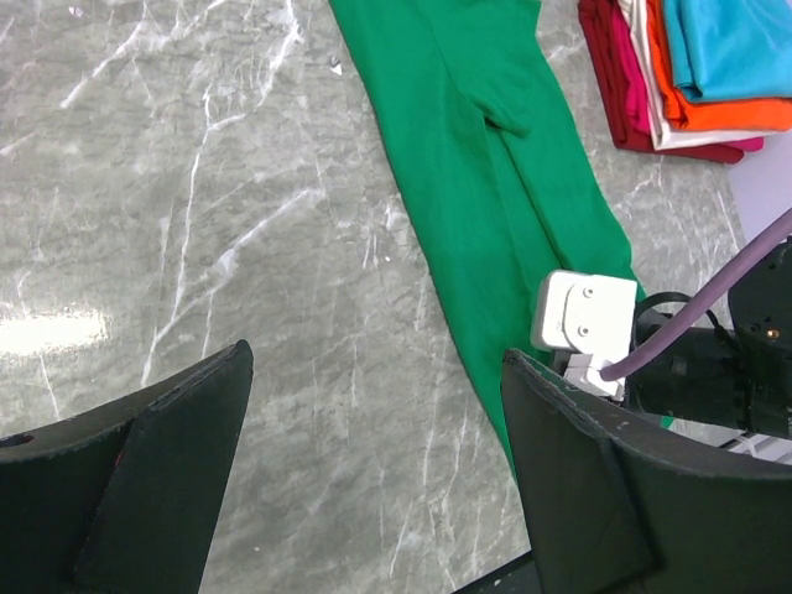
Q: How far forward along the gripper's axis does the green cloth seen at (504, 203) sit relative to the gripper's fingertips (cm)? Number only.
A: 27.3
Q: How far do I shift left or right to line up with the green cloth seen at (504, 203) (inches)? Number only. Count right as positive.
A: 4.1
